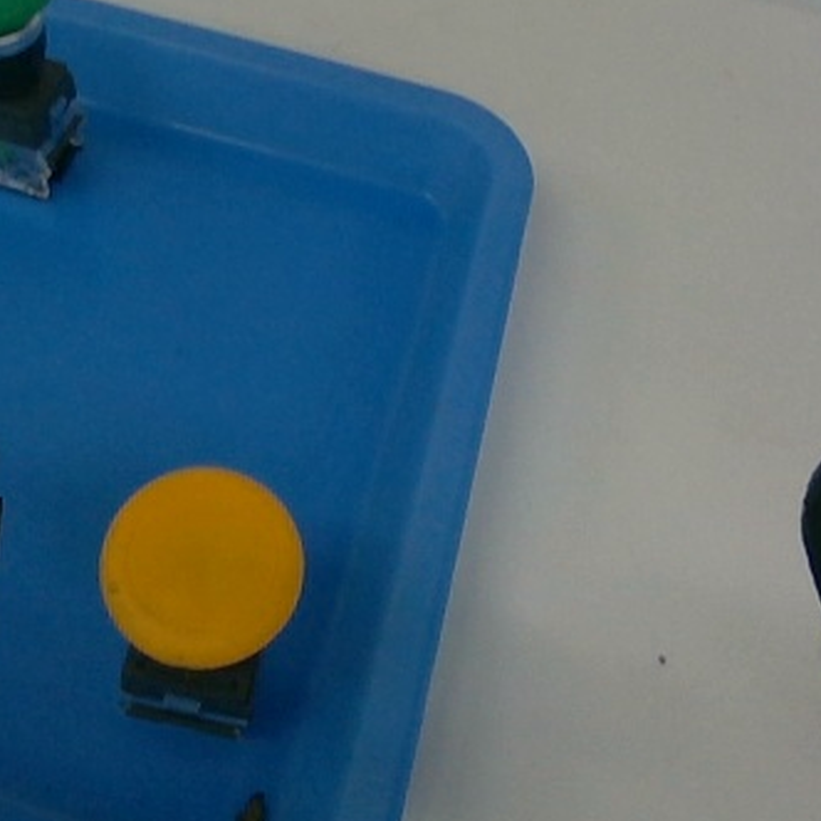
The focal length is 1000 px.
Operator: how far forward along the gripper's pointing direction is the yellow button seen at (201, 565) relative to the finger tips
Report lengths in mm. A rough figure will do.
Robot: ~55 millimetres
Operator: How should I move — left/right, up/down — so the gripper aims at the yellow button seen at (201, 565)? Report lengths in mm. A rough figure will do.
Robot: left by 30 millimetres, down by 68 millimetres
